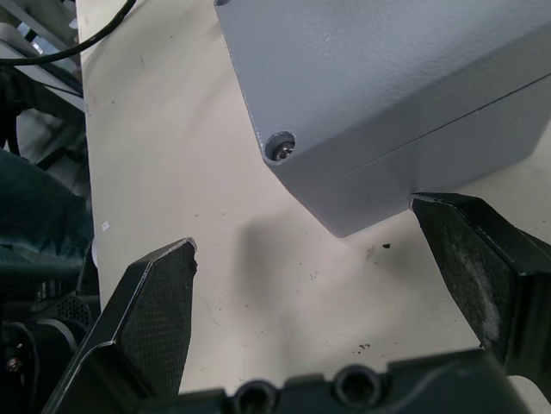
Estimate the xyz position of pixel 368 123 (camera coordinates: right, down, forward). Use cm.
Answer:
(1.9, -1.6, 6.7)

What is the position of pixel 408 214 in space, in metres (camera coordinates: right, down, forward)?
(0.045, 0.004, 0.113)

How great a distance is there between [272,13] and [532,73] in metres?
0.063

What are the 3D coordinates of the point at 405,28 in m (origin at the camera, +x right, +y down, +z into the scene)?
(0.027, -0.036, 0.068)

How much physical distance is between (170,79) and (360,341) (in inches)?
6.50

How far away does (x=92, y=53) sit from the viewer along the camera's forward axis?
245 mm

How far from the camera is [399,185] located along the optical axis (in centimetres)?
9.6

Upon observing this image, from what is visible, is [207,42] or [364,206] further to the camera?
[207,42]

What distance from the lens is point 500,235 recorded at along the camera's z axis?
2.68 inches

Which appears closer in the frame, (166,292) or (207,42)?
(166,292)

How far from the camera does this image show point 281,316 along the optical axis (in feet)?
0.373

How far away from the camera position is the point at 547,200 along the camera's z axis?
9.8 cm

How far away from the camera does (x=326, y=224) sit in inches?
4.22

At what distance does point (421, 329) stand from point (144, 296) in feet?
0.253

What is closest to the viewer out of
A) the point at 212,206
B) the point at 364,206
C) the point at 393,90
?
the point at 393,90

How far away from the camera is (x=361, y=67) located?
2.75 inches

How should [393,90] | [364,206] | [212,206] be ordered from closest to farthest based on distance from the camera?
1. [393,90]
2. [364,206]
3. [212,206]

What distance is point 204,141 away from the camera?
0.526 feet

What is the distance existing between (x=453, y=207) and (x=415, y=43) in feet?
0.125

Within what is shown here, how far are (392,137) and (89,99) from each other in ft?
0.737

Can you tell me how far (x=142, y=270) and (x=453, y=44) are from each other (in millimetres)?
80
